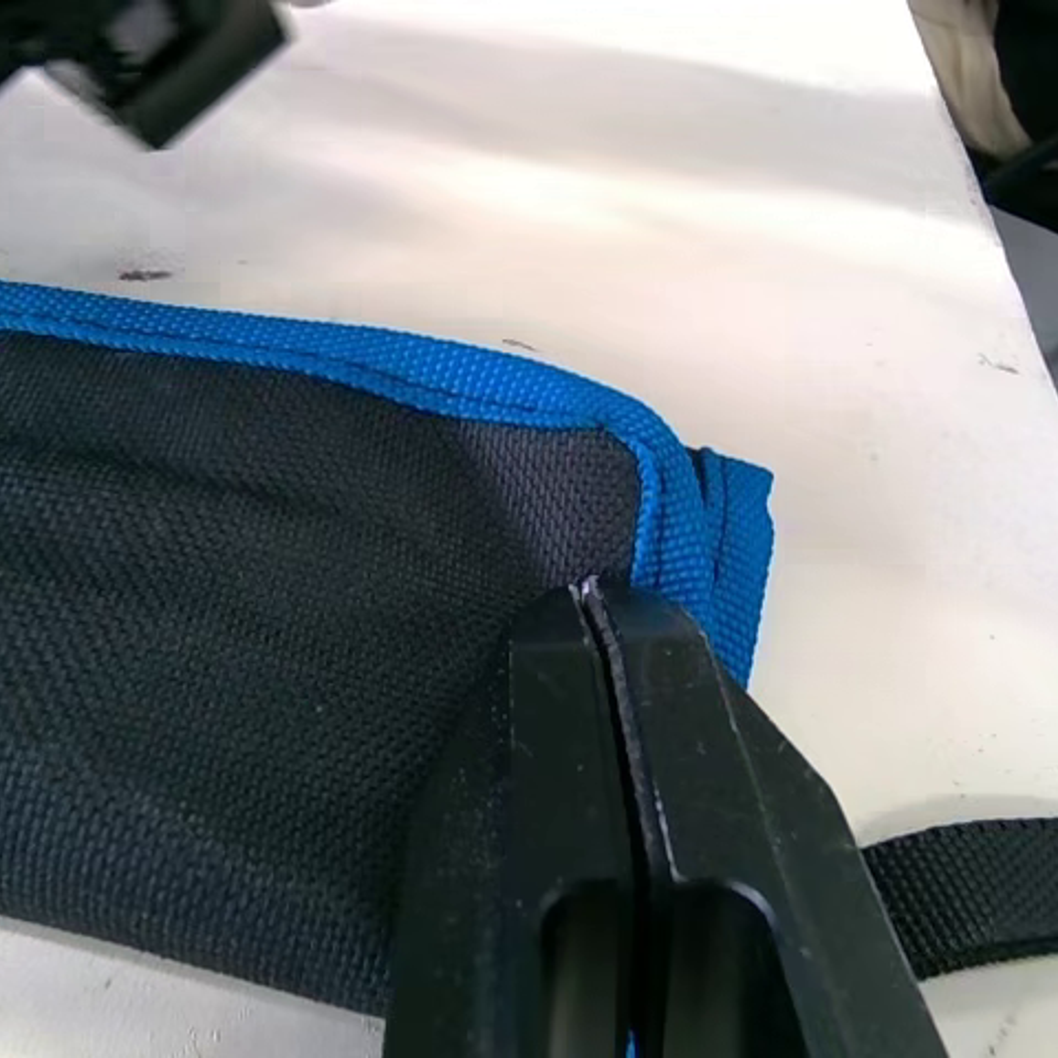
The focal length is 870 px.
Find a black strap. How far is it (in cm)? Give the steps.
Location: (995, 891)
Edges: (1017, 821), (1039, 953)
Size in pixels = √((1039 − 1017)² + (953 − 821)²) = 134 px
Actual size ≈ 1.4 cm
Distance = focal length × actual size / size in pixels = 870 × 1.4 / 134 = 9.1 cm
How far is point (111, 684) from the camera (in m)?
0.087
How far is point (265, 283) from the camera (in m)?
0.139
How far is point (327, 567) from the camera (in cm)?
9.9
